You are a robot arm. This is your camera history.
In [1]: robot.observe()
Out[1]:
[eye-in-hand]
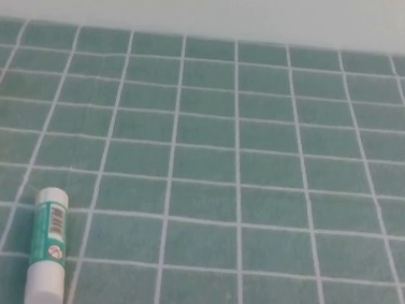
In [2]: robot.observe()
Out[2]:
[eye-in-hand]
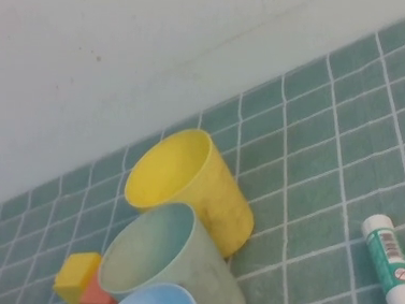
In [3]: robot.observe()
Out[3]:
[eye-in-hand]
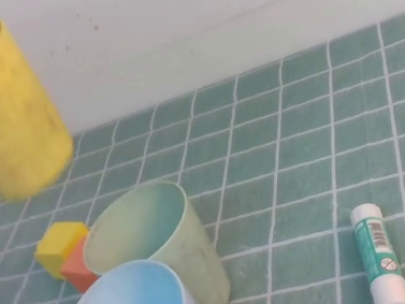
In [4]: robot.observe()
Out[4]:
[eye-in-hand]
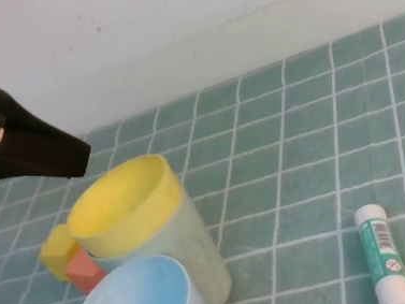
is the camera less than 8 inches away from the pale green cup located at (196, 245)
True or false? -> False.
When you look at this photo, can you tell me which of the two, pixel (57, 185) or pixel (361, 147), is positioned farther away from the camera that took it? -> Pixel (57, 185).
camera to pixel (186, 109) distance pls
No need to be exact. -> About 26 inches.
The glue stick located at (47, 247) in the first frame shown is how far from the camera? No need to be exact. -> About 15 inches.
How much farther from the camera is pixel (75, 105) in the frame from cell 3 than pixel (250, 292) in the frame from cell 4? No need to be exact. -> 9 inches.
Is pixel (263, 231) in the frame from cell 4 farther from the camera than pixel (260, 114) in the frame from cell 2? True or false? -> False.
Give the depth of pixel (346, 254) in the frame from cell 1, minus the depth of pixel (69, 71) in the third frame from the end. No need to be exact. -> -9 inches.
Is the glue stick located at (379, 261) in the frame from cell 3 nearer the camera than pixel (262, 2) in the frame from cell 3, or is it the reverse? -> The glue stick located at (379, 261) in the frame from cell 3.
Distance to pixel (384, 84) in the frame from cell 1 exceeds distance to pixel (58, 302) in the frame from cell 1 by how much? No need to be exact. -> About 9 inches.
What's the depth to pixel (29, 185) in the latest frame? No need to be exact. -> About 27 inches.
